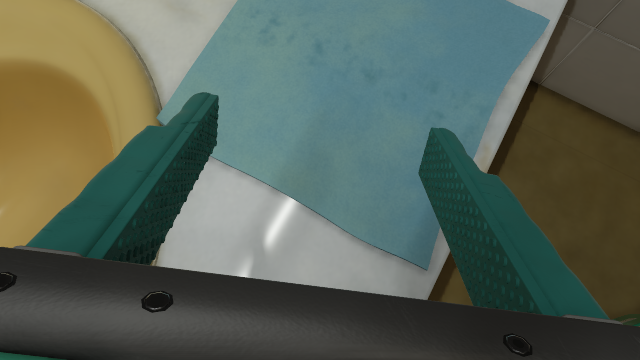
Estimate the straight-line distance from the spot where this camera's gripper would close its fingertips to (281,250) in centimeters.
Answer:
12.6

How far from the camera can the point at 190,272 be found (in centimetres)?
7.8

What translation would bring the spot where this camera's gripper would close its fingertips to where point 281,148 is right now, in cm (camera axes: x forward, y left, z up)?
(12.3, 2.9, 0.3)

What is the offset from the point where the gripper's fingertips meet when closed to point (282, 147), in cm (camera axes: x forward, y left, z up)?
(12.4, 2.8, 0.3)

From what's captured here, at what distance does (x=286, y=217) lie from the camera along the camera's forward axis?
0.317 meters

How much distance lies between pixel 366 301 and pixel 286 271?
23.3cm

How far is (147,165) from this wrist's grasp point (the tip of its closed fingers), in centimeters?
9.3

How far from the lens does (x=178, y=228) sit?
312 millimetres

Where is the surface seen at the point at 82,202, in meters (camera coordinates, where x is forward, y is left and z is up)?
(0.110, 0.058, -0.005)

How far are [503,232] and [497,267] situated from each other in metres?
0.011

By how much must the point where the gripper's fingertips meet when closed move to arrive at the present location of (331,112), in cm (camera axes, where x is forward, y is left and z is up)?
(13.3, -0.8, 3.0)

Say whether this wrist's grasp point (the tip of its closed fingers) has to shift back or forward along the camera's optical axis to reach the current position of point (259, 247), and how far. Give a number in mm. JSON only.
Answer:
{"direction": "forward", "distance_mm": 103}

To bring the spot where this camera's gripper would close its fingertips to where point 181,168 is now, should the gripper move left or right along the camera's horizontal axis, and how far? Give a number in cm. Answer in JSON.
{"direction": "left", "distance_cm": 4.7}

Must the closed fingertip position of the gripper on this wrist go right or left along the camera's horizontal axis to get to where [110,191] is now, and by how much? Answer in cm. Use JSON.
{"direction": "left", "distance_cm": 5.5}

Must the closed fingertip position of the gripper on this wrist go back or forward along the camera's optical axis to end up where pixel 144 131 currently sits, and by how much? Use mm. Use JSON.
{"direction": "back", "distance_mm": 55}

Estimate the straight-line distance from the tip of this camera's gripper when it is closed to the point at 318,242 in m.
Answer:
0.123

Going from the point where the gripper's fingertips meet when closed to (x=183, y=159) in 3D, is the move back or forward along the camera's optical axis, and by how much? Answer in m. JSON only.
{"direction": "back", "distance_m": 0.056}

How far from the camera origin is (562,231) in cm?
114.6

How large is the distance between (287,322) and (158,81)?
0.314 meters

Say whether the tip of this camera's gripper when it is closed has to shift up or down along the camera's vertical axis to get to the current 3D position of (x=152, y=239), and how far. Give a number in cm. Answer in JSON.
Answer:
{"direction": "down", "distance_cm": 3.7}
